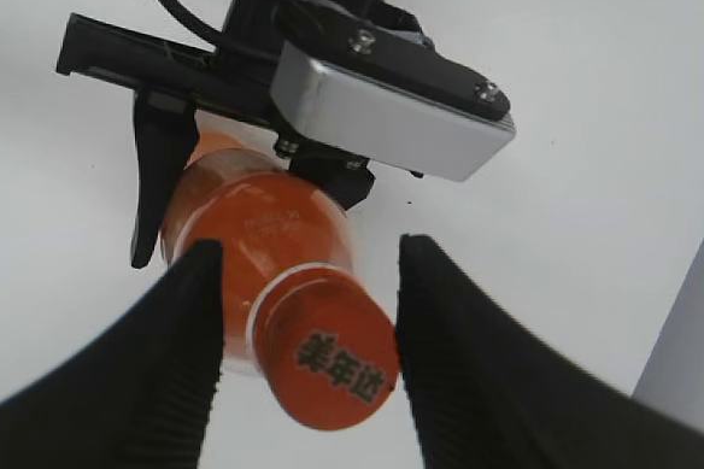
1. Compute the x-y correction (gripper frame, no approach) needed to point the gripper at the cap at (x=338, y=367).
right: 4 mm; down: 16 mm
